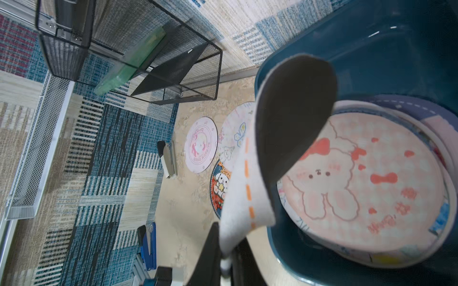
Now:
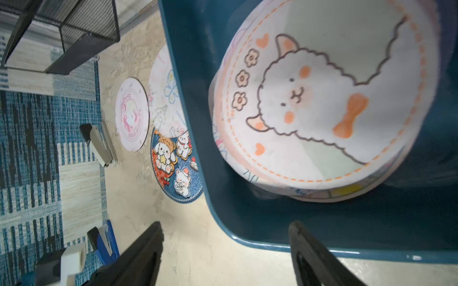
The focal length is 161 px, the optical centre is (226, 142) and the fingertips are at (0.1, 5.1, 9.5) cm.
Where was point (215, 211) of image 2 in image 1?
[274, 244]
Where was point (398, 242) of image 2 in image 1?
out of view
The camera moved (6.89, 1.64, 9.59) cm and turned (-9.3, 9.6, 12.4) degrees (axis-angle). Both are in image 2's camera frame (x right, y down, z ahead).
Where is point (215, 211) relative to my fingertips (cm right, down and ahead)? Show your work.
In image 1: (274, 244)
Lens distortion: small
Without the rotation = (274, 244) rotated by (9.3, -9.6, -12.4) degrees = (259, 199)
Parallax in x = 259 − 215 = 44 px
Pixels from centre = 259 − 226 = 33 px
Depth = (focal length × move right − pixels from centre × move ahead) / parallax = (161 × 6.89 − 33 × 9.59) / 44 = (1109.29 − 316.47) / 44 = 792.82 / 44 = 18.0 cm
Right of the camera ≈ -1.2 cm
Down from the camera ≈ 7.2 cm
From the fingertips = (right, down, depth) − fingertips = (-1.2, 7.2, 18.0) − (0.1, 5.1, 9.5) = (-1.3, 2.1, 8.5) cm
Between the fingers? no
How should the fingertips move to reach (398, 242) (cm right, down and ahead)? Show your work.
In image 1: out of view, so can't triangulate
Estimated depth ≈ 10.5 cm
Right of the camera ≈ 11.3 cm
Down from the camera ≈ 6.1 cm
From the fingertips = (right, down, depth) − fingertips = (11.3, 6.1, 10.5) − (0.1, 5.1, 9.5) = (11.2, 1.0, 1.0) cm
Between the fingers? no
